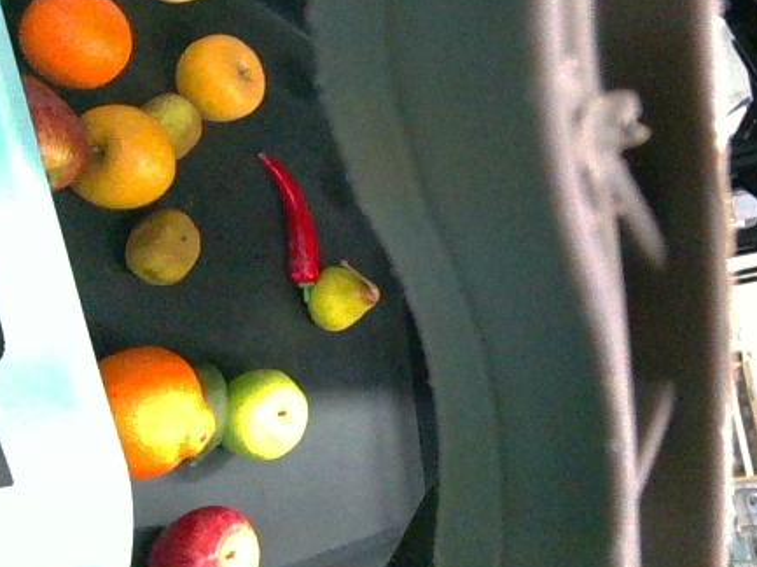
To widen the gap between the pale round fruit near <173, 109> and the small yellow fruit near <341, 296> by moving only the pale round fruit near <173, 109>, should it be shoved left or right in the image?
left
An instruction says 'move ___ from the small yellow fruit near <341, 296> to reach the pale round fruit near <173, 109>' in the camera's view. Which word would make it wrong, left or right?
right
